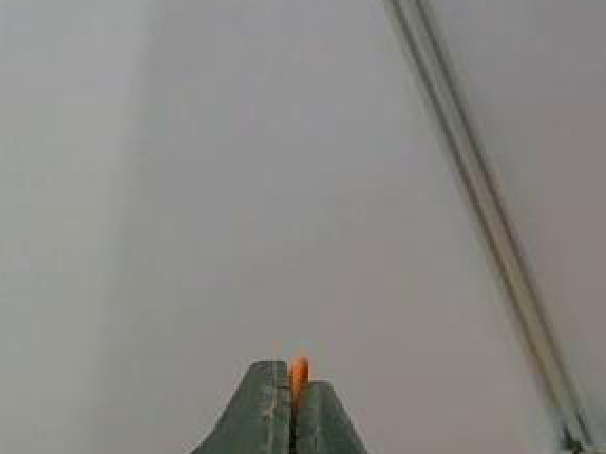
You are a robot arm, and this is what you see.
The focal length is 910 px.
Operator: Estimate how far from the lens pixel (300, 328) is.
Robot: 80.6 cm
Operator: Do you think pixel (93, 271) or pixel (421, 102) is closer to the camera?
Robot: pixel (93, 271)
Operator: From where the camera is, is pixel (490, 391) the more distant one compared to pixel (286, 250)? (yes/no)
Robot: yes
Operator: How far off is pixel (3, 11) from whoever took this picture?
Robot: 63.4 cm
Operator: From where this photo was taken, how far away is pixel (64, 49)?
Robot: 66.5 cm
